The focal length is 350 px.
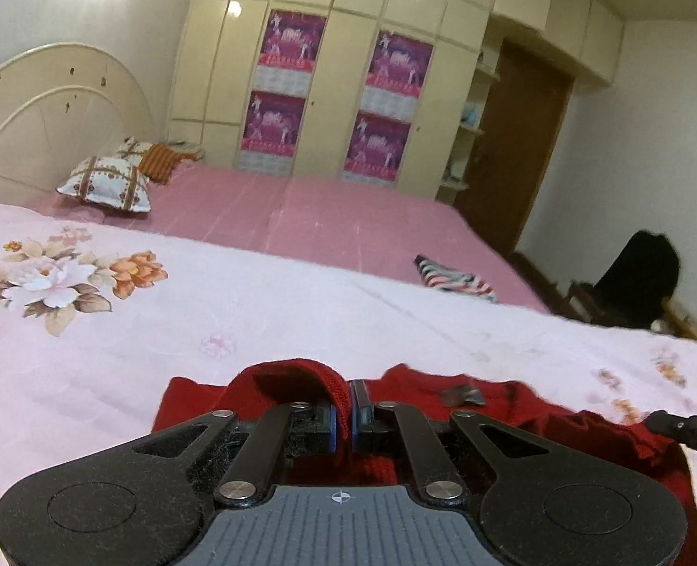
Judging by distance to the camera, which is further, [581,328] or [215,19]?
[215,19]

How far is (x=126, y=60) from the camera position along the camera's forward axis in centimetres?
128.0

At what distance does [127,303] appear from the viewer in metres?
0.283

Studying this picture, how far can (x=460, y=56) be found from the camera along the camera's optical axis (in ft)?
6.748

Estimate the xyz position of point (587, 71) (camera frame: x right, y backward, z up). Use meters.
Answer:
(2.132, -2.150, 1.918)

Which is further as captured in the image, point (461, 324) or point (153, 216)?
point (153, 216)

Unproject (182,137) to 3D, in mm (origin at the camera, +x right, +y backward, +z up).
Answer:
(-1199, -2194, 1075)

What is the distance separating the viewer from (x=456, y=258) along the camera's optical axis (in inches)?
49.74

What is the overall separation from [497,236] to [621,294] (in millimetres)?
1554

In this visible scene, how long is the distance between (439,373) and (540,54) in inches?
133.68

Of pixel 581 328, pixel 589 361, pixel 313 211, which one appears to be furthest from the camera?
pixel 313 211

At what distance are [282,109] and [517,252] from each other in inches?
105.47

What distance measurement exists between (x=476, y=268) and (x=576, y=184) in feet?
7.599

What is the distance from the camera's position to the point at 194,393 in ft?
0.642

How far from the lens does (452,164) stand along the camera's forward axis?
287.3 cm

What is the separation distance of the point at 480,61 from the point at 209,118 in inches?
84.44

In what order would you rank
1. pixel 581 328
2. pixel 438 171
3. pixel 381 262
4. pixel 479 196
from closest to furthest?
1. pixel 581 328
2. pixel 381 262
3. pixel 438 171
4. pixel 479 196

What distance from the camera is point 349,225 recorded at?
1256 mm

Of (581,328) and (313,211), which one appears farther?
(313,211)

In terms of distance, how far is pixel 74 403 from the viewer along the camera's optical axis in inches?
7.01

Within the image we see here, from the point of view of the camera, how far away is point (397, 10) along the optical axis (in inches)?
73.73

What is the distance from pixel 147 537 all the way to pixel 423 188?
2707mm

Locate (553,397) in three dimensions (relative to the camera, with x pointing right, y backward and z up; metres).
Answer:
(0.218, -0.312, -0.119)
